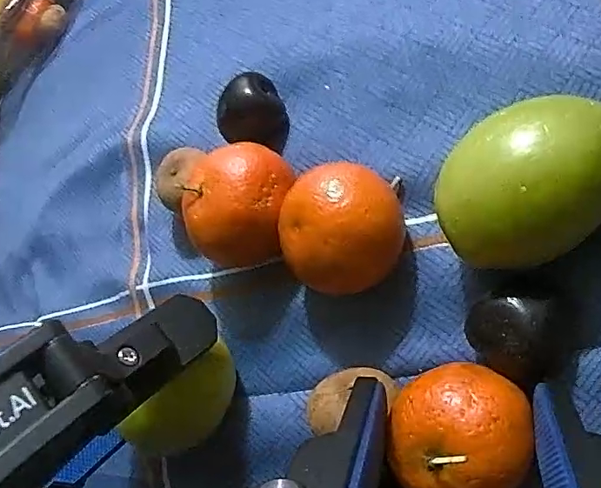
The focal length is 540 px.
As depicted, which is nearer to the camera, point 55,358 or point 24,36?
point 55,358

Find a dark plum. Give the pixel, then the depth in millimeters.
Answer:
(512, 324), 120 millimeters

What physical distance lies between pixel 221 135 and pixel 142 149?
2.02 inches

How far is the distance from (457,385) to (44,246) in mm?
250

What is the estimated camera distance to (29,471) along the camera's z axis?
0.263ft

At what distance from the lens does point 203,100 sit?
22.3 cm

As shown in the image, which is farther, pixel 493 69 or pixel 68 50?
pixel 68 50

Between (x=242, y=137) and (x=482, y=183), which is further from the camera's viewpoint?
(x=242, y=137)

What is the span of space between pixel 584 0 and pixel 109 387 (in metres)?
0.165

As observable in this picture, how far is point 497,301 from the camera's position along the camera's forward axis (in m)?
0.123

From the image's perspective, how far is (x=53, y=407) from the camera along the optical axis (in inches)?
3.54

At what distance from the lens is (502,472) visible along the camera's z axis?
0.345ft

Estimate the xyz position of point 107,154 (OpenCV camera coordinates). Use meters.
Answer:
(-0.100, -0.044, 0.257)

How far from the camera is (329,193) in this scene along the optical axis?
142 mm

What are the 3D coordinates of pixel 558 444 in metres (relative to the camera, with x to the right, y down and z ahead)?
(0.045, 0.037, 0.084)

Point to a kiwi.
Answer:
[334,398]

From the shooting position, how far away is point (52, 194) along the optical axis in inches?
11.19

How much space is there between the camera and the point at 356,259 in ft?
0.463

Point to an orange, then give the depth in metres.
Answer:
(461, 437), 0.106 metres

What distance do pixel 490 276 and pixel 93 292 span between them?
185 mm
